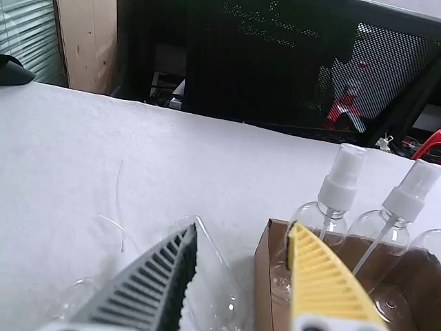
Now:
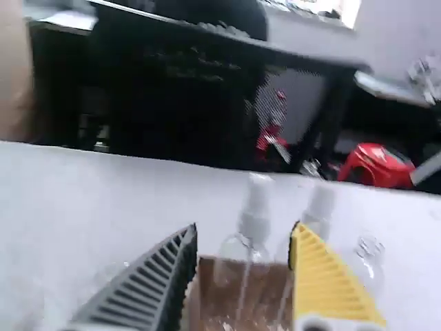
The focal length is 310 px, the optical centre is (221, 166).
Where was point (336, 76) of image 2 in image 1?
[433, 43]
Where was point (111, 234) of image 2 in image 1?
[182, 191]
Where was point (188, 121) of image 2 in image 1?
[258, 86]
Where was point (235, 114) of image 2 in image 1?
[309, 81]
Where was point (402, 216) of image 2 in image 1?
out of view
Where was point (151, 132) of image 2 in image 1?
[220, 96]
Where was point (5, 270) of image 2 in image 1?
[91, 212]
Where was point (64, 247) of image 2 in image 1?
[140, 197]
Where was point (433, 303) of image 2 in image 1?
out of view
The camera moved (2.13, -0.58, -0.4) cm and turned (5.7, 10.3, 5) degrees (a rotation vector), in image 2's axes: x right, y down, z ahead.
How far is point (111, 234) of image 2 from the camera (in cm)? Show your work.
Same point in image 1: (182, 191)
Lens distortion: small
With the camera's turn undone = (182, 191) rotated by (-5.7, -10.3, -5) degrees = (126, 230)
Shift in x = 126 - 111 = 15 px
Pixels from centre = 126 - 221 = -95 px
Depth = (focal length * move right - pixels from centre * move ahead) / shift = (310 * 2.13 - (-95) * (-0.4)) / 15 = (660.3 - 38) / 15 = 622.3 / 15 = 41.5 cm
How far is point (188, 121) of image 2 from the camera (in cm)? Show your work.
Same point in image 1: (258, 86)
Lens distortion: small
With the camera's turn undone = (258, 86) rotated by (-5.7, -10.3, -5) degrees = (196, 118)
Shift in x = 196 - 188 = 8 px, too small to triangulate
Estimated depth ~ 75.8 cm
